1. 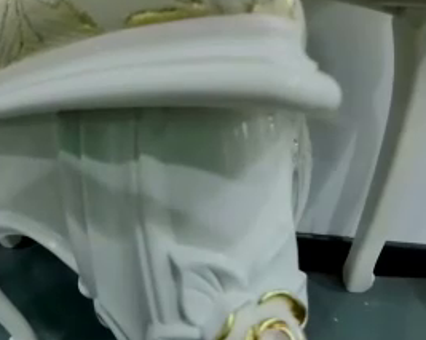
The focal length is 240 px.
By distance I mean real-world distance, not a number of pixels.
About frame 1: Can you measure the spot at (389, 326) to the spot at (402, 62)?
It comes to 47.3 centimetres.
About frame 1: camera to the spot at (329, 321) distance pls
Somewhere near 38.1 centimetres.
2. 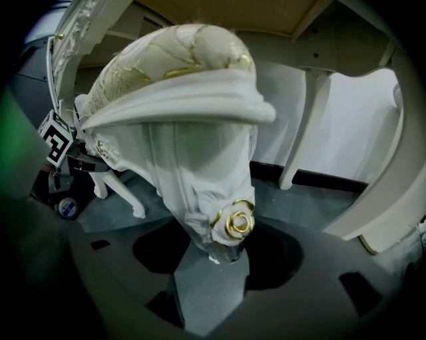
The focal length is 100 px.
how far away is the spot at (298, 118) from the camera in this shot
Its depth is about 31.4 centimetres.
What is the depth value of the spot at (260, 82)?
Depth: 29.5 centimetres.
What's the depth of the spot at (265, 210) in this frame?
About 39.1 centimetres.
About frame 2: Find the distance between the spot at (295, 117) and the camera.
I'd say 31.6 centimetres.
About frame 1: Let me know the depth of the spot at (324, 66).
About 38.5 centimetres.
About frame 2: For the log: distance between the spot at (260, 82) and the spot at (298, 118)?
Just about 20.8 centimetres.
